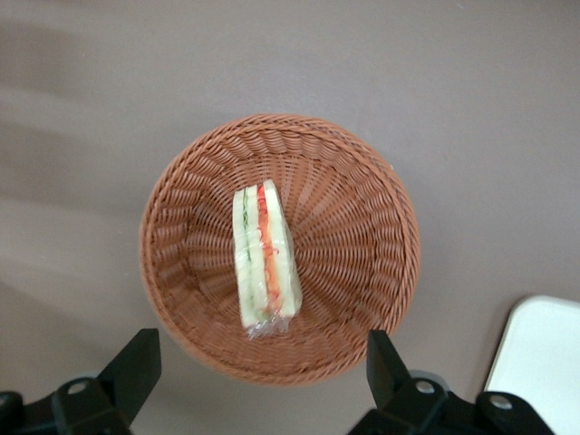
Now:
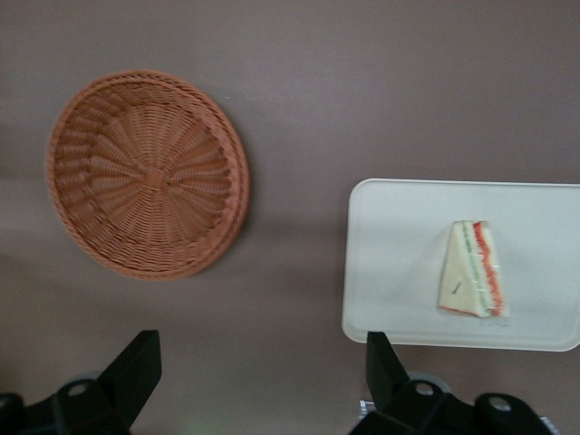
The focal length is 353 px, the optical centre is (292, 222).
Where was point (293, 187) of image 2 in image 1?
[442, 287]
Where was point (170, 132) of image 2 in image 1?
[313, 196]
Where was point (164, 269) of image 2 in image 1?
[268, 369]
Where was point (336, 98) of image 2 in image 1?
[522, 194]
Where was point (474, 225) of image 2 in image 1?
out of view
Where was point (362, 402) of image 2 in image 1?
out of view
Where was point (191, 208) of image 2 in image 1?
[313, 294]
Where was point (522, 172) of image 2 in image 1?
out of view
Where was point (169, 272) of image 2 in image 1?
[275, 375]
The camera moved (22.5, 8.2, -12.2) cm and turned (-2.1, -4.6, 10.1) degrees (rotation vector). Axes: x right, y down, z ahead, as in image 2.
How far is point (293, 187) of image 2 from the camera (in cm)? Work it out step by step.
Same point in image 1: (442, 287)
Lens distortion: small
With the camera's turn undone = (442, 287) rotated by (2.1, 4.6, -10.1) degrees = (484, 245)
Parallax in x = 484 − 293 = 191 px
Pixels from centre = 484 − 292 = 192 px
Depth = (focal length × move right − pixels from centre × move ahead) ÷ parallax = (353 × 22.5 − 192 × (-12.2)) ÷ 191 = (7942.5 − (-2342.4)) ÷ 191 = 10284.9 ÷ 191 = 53.8 cm
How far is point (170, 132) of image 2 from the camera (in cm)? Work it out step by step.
Same point in image 1: (313, 196)
Lens distortion: small
With the camera's turn undone = (313, 196) rotated by (2.1, 4.6, -10.1) degrees = (336, 177)
Parallax in x = 336 − 170 = 166 px
Pixels from centre = 336 − 292 = 44 px
Depth = (focal length × move right − pixels from centre × move ahead) ÷ parallax = (353 × 22.5 − 44 × (-12.2)) ÷ 166 = (7942.5 − (-536.8)) ÷ 166 = 8479.3 ÷ 166 = 51.1 cm
